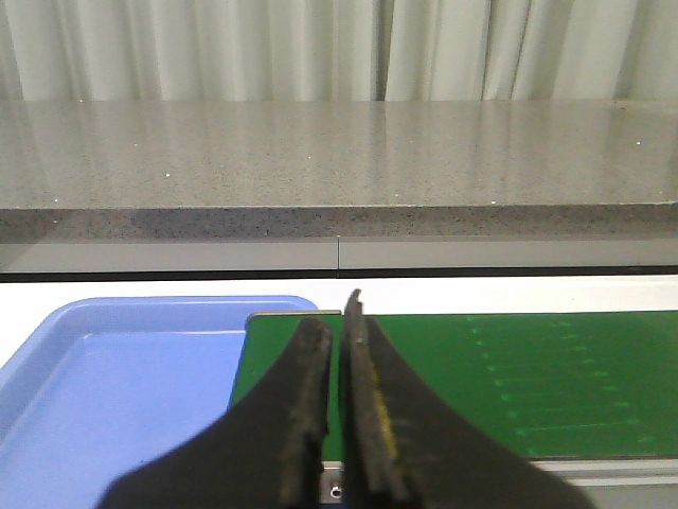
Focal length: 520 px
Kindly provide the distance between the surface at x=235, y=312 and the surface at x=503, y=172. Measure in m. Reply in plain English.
Roughly 0.410 m in a straight line.
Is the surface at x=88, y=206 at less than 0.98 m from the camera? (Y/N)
Y
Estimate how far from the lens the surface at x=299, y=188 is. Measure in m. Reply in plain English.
About 0.643 m from the camera.
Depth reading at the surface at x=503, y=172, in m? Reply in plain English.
Looks like 0.708 m.
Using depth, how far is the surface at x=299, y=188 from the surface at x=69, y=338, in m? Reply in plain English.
Around 0.296 m.
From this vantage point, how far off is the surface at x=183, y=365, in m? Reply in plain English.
Approximately 0.480 m.
